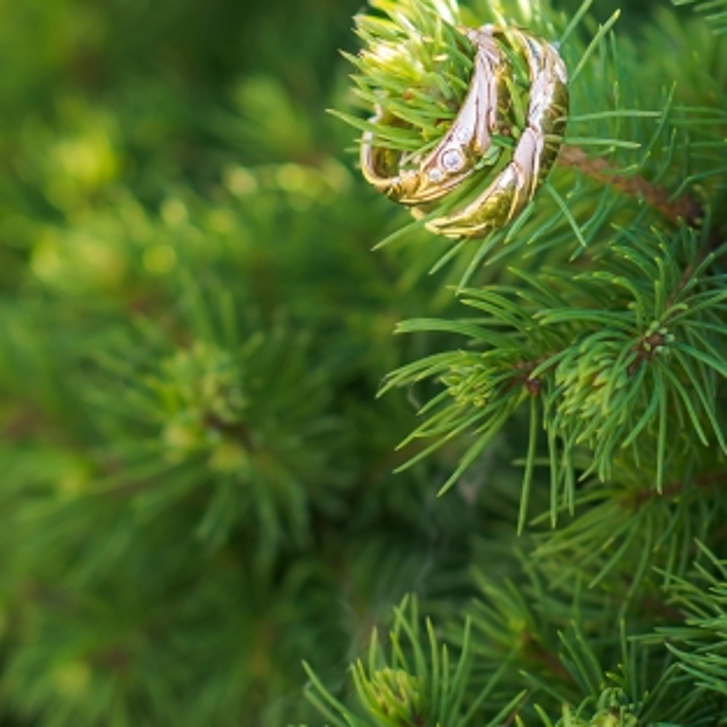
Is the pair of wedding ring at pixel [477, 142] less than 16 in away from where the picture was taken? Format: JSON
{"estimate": true}

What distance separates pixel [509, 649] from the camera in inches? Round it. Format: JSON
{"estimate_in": 9}

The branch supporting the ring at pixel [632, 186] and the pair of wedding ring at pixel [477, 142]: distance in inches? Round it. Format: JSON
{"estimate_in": 1}

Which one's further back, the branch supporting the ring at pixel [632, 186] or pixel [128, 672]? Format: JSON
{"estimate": "pixel [128, 672]"}

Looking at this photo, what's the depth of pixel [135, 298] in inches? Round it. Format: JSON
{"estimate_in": 11}

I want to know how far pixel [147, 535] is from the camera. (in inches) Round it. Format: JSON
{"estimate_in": 11}

